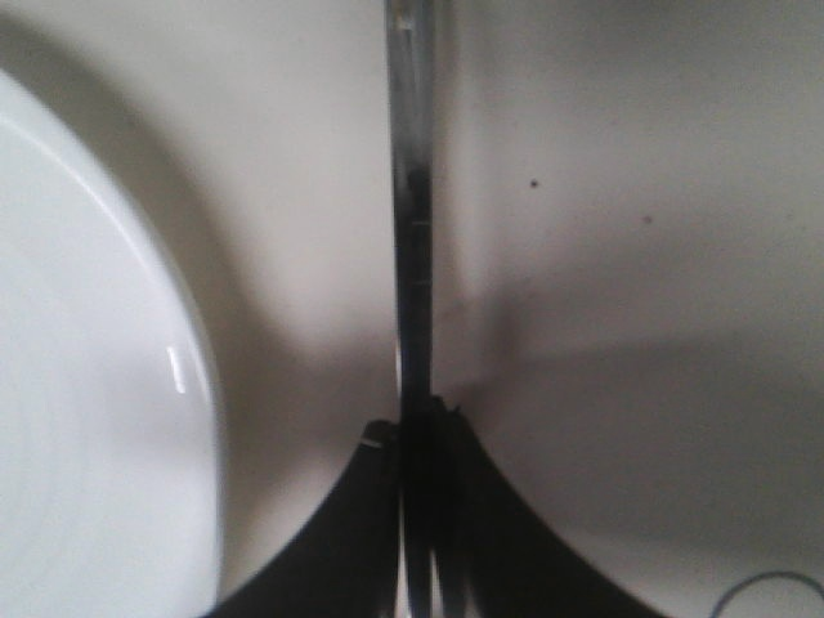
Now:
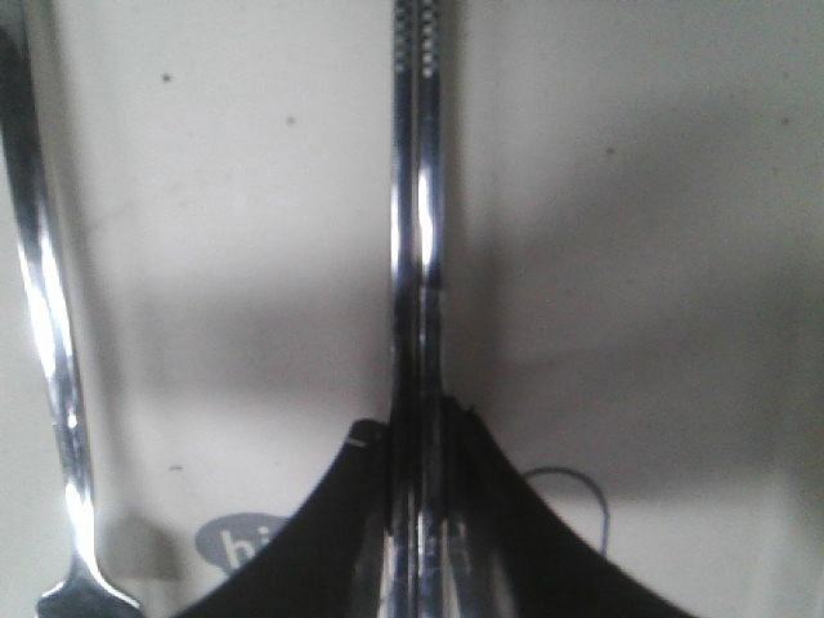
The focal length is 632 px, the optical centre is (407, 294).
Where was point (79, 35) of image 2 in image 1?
[458, 149]
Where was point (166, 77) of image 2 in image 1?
[534, 184]
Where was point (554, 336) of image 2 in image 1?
out of view
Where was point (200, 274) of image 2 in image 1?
[538, 363]
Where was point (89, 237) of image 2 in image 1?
[437, 326]
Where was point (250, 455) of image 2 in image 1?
hidden
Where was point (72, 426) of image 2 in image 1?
hidden
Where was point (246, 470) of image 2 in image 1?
hidden
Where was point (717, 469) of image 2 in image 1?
out of view
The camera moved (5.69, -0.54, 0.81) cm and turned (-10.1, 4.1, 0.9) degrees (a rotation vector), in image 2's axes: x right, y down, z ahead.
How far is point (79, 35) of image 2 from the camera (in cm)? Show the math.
Same point in image 1: (458, 149)
Lens distortion: small
Without the rotation = (458, 149) rotated by (10.1, -4.1, -0.9) degrees = (411, 26)
Disparity in x = 411 - 79 = 332 px
Pixels from centre = 411 - 407 = 4 px
Depth = (focal length * move right - pixels from centre * move ahead) / disparity = (632 * 5.69 - 4 * 0.81) / 332 = (3596.08 - 3.24) / 332 = 3592.84 / 332 = 10.8 cm
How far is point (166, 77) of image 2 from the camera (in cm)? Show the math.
Same point in image 1: (534, 184)
Lens distortion: small
Without the rotation = (534, 184) rotated by (10.1, -4.1, -0.9) degrees = (490, 65)
Disparity in x = 490 - 166 = 324 px
Pixels from centre = 490 - 407 = 83 px
Depth = (focal length * move right - pixels from centre * move ahead) / disparity = (632 * 5.69 - 83 * 0.81) / 324 = (3596.08 - 67.23) / 324 = 3528.85 / 324 = 10.9 cm
